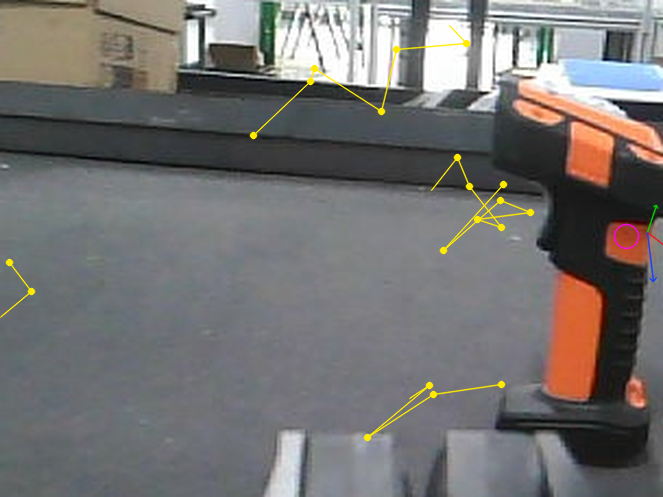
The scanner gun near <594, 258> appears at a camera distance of 18.6 inches.
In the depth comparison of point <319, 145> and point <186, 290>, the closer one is point <186, 290>.
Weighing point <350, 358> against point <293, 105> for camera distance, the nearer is point <350, 358>.
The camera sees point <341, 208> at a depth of 39.5 inches.
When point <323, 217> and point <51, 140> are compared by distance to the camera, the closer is point <323, 217>.
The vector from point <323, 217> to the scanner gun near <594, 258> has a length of 20.5 inches.
